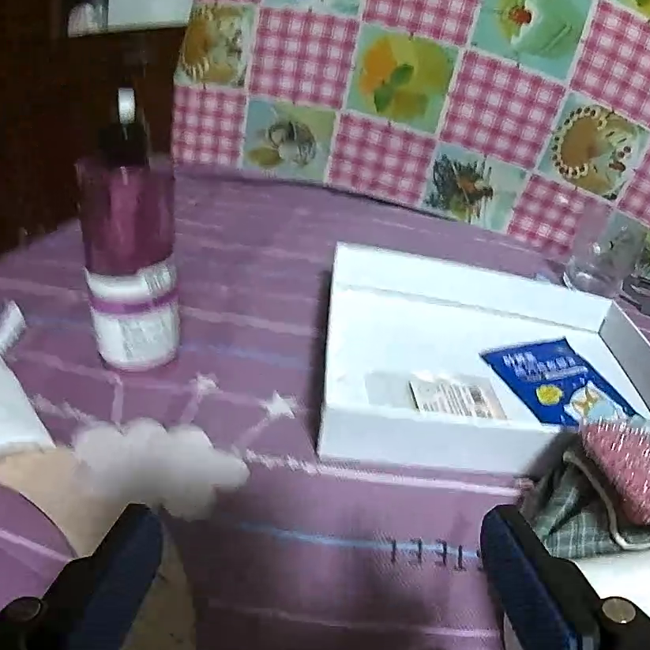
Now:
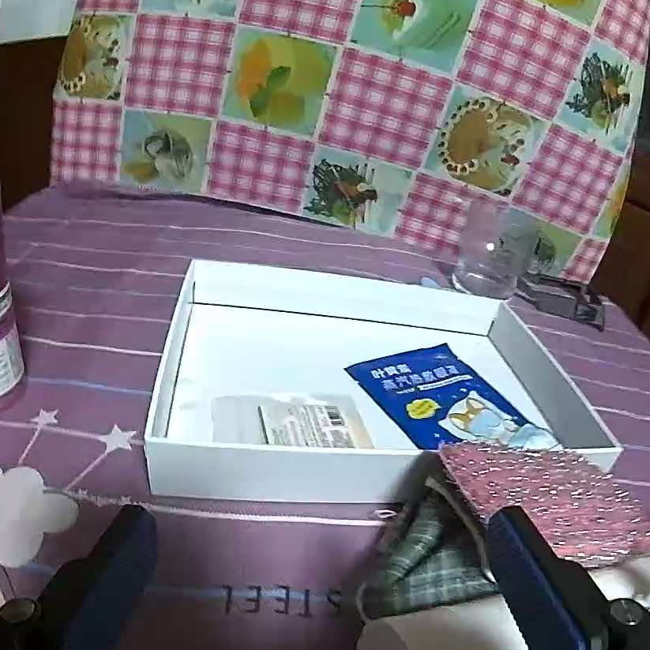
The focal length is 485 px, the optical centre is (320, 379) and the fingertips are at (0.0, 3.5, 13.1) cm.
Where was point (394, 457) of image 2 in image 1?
[538, 433]
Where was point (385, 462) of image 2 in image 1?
[530, 437]
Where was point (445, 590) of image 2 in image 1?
[583, 546]
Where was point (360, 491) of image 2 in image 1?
[506, 462]
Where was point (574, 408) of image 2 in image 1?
out of view
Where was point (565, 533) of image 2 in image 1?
out of view
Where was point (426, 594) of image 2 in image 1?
[568, 549]
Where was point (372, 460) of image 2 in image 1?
[520, 435]
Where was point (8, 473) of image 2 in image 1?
[172, 432]
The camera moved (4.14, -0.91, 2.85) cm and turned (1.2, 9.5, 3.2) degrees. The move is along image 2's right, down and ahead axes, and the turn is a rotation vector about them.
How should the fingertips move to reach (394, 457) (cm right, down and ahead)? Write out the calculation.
Same point in image 1: (538, 433)
Lens distortion: too large to triangulate
Depth by eye ≈ 22.4 cm
Right of the camera = (x - centre x) · depth / focal length = (394 - 320) · 22.4 / 485 = 3.4 cm
Down from the camera = (y - centre y) · depth / focal length = (457 - 379) · 22.4 / 485 = 3.6 cm
Offset = (right, down, depth) - fingertips = (3.4, 3.6, 22.4) - (0.0, 3.5, 13.1) = (3.4, 0.1, 9.3) cm
Would the fingertips close on that exact spot? no
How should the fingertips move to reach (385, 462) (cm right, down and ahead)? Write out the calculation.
Same point in image 1: (530, 437)
Lens distortion: too large to triangulate
Depth by eye ≈ 22.5 cm
Right of the camera = (x - centre x) · depth / focal length = (385 - 320) · 22.5 / 485 = 3.0 cm
Down from the camera = (y - centre y) · depth / focal length = (462 - 379) · 22.5 / 485 = 3.9 cm
Offset = (right, down, depth) - fingertips = (3.0, 3.9, 22.5) - (0.0, 3.5, 13.1) = (3.0, 0.4, 9.4) cm
Would the fingertips close on that exact spot? no
